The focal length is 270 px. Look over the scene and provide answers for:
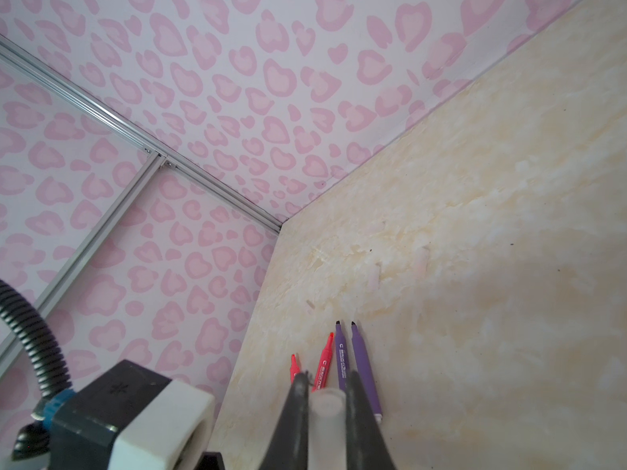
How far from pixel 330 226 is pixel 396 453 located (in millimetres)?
407

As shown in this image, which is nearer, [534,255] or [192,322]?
[534,255]

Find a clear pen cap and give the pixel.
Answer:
(327, 408)

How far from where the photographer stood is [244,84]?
58.9cm

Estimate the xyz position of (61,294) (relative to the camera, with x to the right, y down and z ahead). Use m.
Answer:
(-0.505, 0.112, 0.558)

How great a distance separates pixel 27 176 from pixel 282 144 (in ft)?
1.84

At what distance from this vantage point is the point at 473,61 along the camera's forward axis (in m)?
0.44

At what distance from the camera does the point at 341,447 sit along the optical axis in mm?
87

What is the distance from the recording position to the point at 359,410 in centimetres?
7.3

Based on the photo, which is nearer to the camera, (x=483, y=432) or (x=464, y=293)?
(x=483, y=432)

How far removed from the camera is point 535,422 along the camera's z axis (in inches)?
7.43

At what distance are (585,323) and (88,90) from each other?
1.01 metres

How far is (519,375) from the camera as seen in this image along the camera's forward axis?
20.9cm

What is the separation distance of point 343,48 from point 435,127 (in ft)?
0.70

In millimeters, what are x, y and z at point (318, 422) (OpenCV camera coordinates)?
(2, 57, 87)

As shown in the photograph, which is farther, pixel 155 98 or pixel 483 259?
pixel 155 98

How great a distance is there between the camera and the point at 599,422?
164 mm

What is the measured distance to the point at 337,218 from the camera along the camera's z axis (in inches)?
23.27
